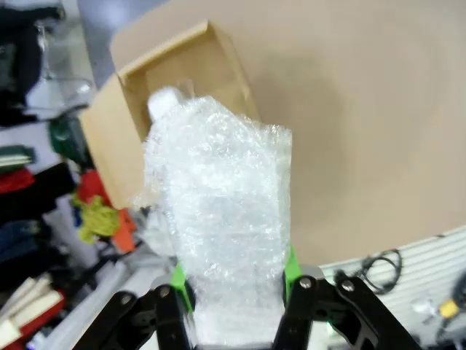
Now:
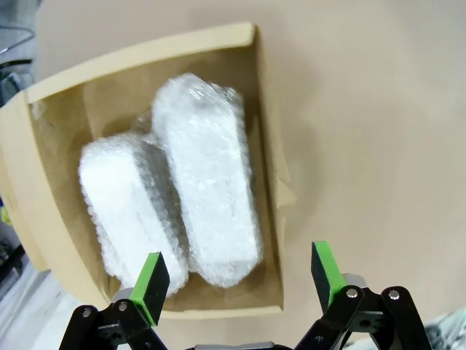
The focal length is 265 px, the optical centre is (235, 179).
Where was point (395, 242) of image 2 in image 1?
[361, 135]
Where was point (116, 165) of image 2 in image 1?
[166, 98]
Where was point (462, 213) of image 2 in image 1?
[417, 105]
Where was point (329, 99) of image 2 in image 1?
[274, 50]
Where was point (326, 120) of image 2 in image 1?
[276, 62]
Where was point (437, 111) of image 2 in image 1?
[350, 35]
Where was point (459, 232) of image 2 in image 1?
[423, 123]
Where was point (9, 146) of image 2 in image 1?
[105, 113]
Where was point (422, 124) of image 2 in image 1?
[341, 46]
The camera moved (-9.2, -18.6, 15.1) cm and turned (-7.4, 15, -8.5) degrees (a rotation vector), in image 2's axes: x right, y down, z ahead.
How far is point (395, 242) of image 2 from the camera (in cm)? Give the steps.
Same point in image 1: (361, 135)
Lens distortion: too large to triangulate
Depth ≈ 29.3 cm
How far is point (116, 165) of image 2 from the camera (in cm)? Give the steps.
Same point in image 1: (166, 98)
Lens distortion: too large to triangulate
Depth ≈ 18.7 cm
